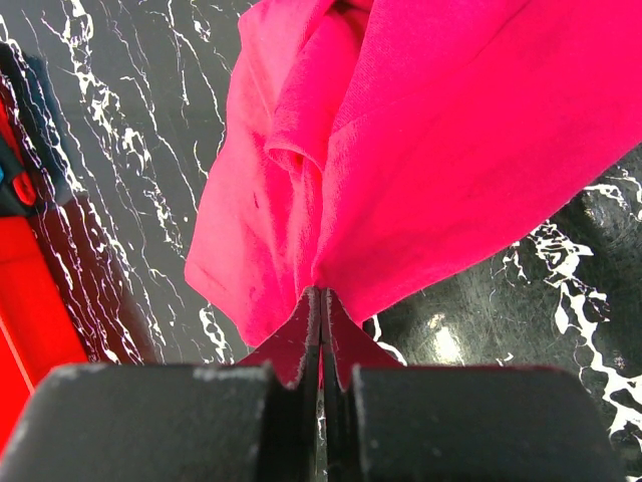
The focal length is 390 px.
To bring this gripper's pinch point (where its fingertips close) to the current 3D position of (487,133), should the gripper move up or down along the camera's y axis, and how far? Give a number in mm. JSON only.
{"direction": "up", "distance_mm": 73}

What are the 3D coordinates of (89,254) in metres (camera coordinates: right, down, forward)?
(-0.287, 0.011, 0.475)

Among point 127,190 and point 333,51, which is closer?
point 333,51

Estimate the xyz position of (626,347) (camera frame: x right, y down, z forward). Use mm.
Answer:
(162, 55, 209)

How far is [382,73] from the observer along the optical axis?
15.5 cm

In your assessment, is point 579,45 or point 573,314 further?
point 573,314

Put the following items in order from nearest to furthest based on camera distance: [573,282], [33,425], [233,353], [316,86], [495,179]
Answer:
[33,425] → [316,86] → [495,179] → [573,282] → [233,353]

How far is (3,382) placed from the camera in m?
0.47

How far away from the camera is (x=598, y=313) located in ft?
0.69

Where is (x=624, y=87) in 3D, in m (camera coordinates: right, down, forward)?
(0.133, -0.070, 0.173)

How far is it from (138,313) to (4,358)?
0.18 m

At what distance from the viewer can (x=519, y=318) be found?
23.4 cm

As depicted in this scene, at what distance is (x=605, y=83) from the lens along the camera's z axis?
17.4 cm

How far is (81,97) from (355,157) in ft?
1.26

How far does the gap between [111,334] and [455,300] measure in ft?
1.44

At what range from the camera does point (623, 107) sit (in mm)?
176

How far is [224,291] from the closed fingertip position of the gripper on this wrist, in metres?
0.17

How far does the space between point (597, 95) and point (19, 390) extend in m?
0.63

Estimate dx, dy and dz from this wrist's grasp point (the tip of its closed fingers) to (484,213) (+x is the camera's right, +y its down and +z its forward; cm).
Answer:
(8.2, -3.5, 4.7)

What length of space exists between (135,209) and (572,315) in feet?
1.28

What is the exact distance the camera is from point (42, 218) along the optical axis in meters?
0.52

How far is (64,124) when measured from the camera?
1.424 ft

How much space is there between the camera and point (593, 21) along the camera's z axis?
165mm

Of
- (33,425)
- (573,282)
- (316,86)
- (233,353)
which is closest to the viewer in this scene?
(33,425)

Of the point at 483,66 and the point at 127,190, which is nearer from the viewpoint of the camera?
the point at 483,66

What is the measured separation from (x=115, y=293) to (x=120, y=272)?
0.04 metres

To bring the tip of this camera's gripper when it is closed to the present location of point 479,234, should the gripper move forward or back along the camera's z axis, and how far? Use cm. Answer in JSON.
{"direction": "forward", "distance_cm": 4.9}
